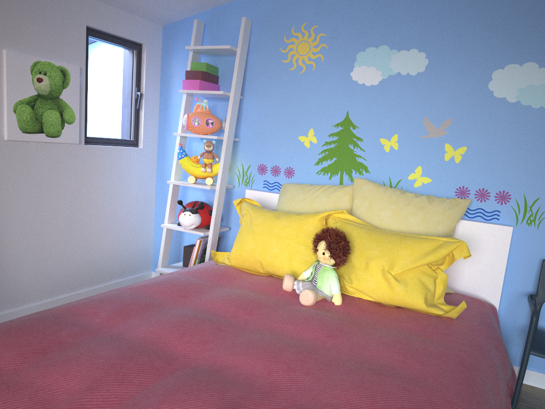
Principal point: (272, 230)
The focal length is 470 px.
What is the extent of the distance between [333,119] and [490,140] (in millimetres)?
860

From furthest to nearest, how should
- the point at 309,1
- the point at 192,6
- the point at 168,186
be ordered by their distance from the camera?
the point at 168,186
the point at 192,6
the point at 309,1

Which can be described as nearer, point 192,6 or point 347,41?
point 347,41

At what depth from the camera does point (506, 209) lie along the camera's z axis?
94.6 inches

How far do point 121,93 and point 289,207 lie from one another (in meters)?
1.45

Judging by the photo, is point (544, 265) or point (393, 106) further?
point (393, 106)

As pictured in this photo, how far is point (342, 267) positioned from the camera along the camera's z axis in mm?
2138

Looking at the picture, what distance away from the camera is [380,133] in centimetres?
266

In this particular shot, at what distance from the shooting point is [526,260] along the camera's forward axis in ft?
7.83

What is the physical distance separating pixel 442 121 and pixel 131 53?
204 cm

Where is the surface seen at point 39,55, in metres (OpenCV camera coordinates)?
(-1.24, -0.93, 2.51)

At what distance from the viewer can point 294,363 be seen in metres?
1.40

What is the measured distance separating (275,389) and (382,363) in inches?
15.6

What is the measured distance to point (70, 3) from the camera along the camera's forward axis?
2624 millimetres

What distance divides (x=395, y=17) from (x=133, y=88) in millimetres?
1749

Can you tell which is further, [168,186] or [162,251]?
[168,186]

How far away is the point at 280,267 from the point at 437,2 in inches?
62.9

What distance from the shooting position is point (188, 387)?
1206 mm

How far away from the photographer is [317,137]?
2.84 meters

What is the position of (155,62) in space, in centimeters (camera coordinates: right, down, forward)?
(-81, -117, 327)

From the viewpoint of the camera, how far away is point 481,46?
237 centimetres

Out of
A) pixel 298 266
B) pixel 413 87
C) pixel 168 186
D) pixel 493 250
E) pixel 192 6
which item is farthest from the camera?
pixel 168 186

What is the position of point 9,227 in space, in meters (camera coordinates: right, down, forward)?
(-1.41, -0.01, 2.52)
